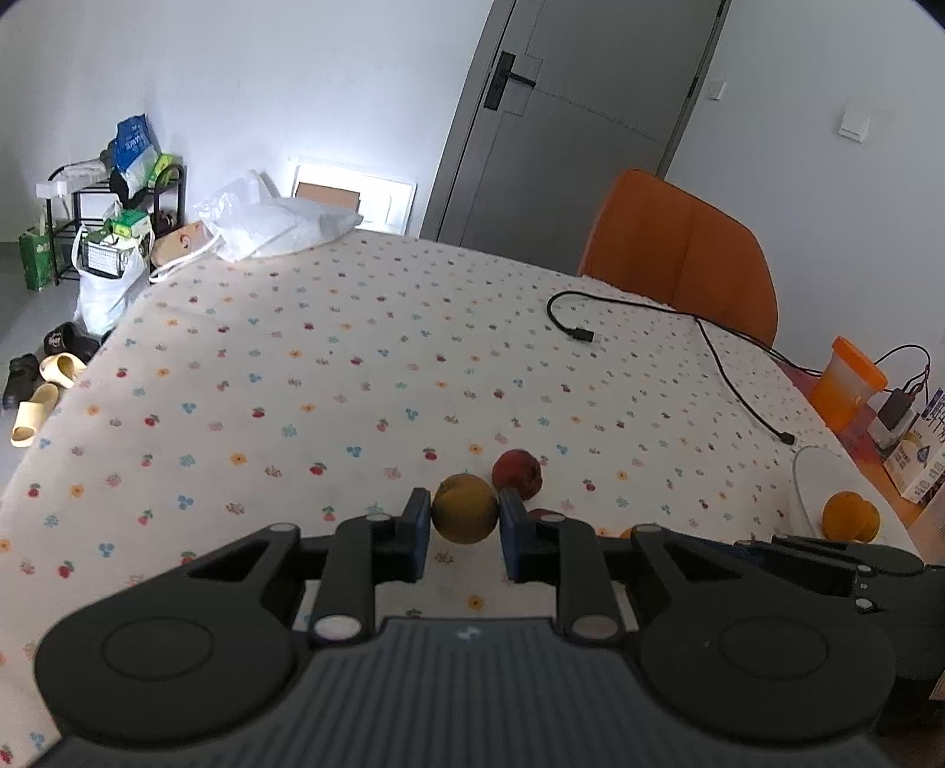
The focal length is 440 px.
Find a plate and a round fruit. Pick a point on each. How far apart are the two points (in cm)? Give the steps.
Plate: pixel (821, 473), depth ≈ 27.4 cm
Round fruit: pixel (464, 502), depth ≈ 14.0 cm
Offset in the image plane ≈ 29.7 cm
Depth offset = 27.4 - 14.0 = 13.4 cm
Total distance = √(offset in the image plane² + depth offset²) = √(29.7² + 13.4²) = 32.6 cm
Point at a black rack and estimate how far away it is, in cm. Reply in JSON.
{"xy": [172, 179], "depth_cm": 121.8}
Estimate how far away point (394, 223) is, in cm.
156.3
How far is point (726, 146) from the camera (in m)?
1.180
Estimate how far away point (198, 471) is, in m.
0.163
